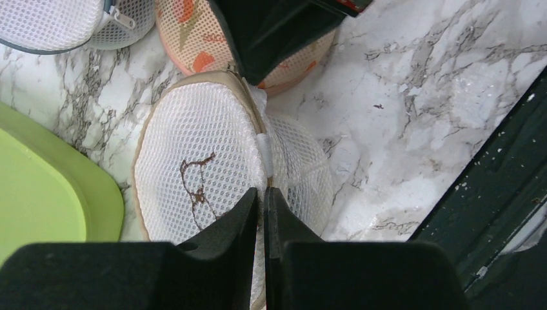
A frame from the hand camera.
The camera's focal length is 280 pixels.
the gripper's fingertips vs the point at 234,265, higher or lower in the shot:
higher
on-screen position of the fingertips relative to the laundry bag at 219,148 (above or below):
below
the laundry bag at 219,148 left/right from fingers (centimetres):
left 2.7
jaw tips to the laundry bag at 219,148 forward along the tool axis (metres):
0.034
